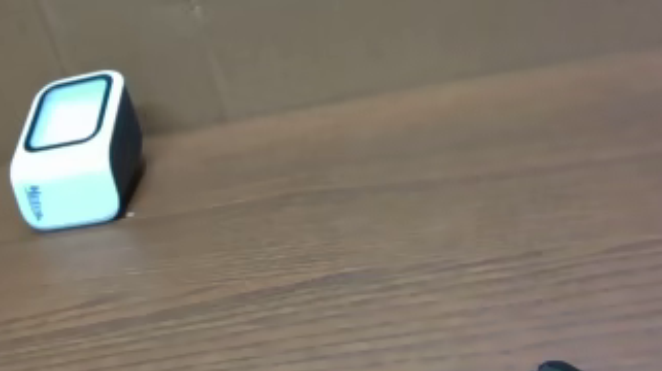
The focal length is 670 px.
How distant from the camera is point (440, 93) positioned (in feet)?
1.994

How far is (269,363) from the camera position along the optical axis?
360 millimetres

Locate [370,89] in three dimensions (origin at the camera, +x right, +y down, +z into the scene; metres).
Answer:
(0.033, -0.089, 0.627)

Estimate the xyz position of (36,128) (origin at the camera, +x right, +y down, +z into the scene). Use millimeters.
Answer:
(-248, -47, 530)

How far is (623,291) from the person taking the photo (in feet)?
1.207

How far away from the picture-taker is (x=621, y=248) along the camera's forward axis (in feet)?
1.298

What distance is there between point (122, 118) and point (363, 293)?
0.272 metres

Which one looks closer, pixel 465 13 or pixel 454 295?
pixel 454 295

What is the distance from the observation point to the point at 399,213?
0.461m

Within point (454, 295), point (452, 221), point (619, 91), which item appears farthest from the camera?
point (619, 91)

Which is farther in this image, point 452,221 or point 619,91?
point 619,91

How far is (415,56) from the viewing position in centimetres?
61.0

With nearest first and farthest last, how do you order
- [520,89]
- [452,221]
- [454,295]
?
[454,295] → [452,221] → [520,89]

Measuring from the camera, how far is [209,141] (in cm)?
61.8

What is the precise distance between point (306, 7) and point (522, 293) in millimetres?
325

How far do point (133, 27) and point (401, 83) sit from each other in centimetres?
25.4

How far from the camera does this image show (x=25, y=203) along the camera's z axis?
0.508 meters

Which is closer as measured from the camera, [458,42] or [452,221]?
[452,221]

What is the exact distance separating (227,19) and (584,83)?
30.0 cm

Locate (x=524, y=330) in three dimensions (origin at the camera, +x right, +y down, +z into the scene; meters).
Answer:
(0.092, 0.070, 0.354)

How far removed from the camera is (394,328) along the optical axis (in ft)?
1.213

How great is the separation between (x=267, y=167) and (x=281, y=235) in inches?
4.03

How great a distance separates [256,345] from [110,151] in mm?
220
